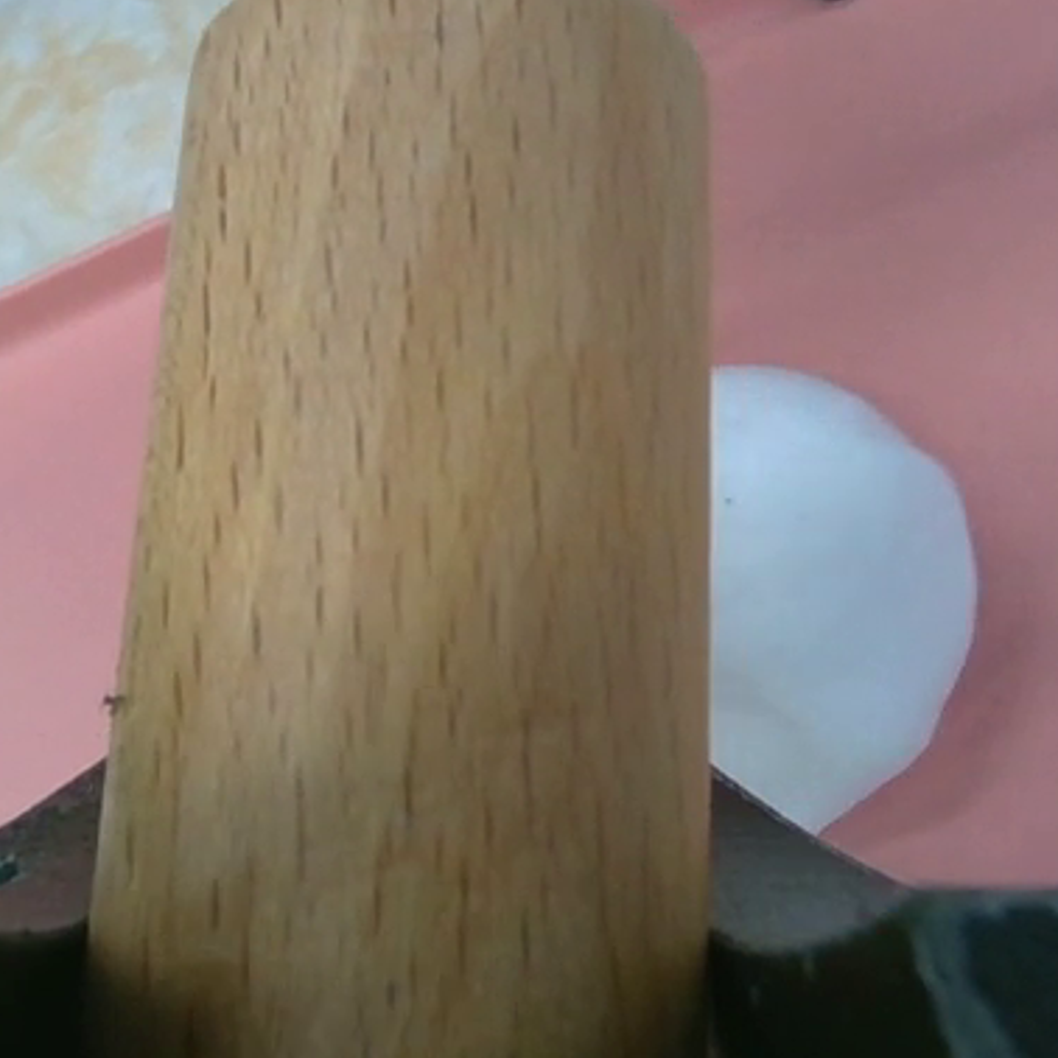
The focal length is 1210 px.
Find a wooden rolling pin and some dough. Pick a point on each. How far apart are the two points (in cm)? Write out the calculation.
Wooden rolling pin: at (396, 913), depth ≈ 5.7 cm
Dough: at (841, 527), depth ≈ 17.6 cm
Gap across the image ≈ 6.1 cm
Depth gap = 17.6 - 5.7 = 11.9 cm
Distance = sqrt(gap across the image^2 + depth gap^2) = sqrt(6.1^2 + 11.9^2) = 13.4 cm
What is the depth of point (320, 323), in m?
0.067
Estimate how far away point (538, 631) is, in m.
0.063
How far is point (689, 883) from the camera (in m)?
0.068
